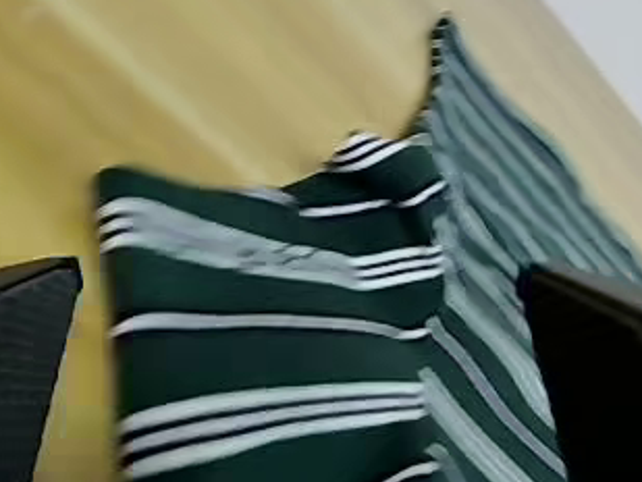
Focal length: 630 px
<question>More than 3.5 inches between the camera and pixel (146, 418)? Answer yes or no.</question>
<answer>Yes.</answer>
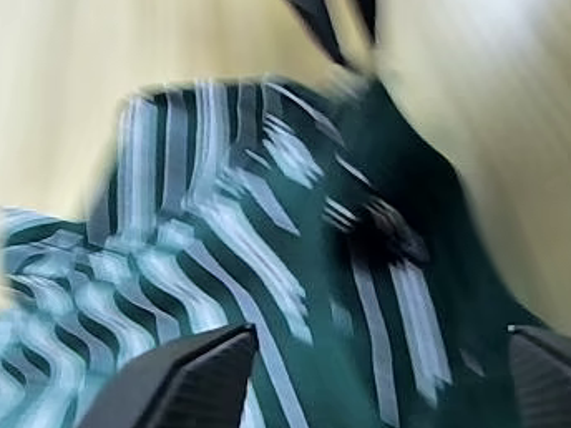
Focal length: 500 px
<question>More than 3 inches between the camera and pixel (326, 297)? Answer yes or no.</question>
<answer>Yes.</answer>
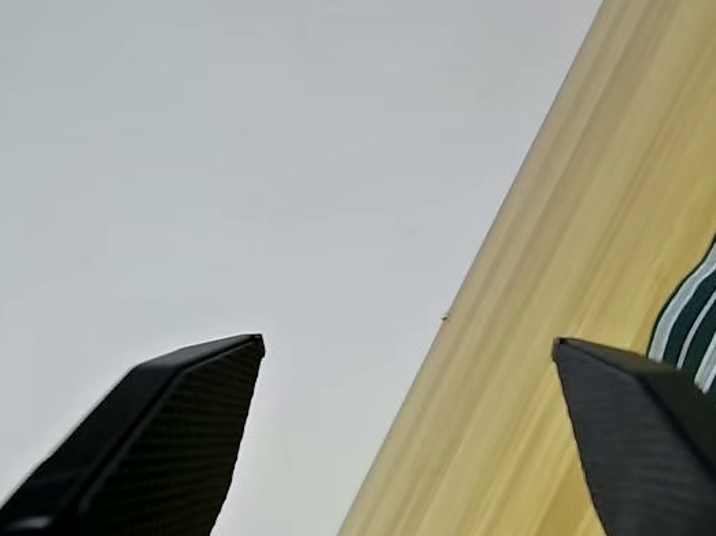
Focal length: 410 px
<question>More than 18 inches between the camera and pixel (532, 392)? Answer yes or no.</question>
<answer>No.</answer>
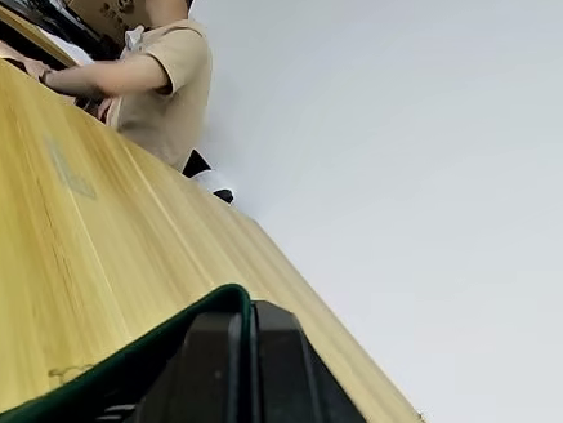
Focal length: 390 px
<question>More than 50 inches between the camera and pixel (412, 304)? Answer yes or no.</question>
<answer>No.</answer>
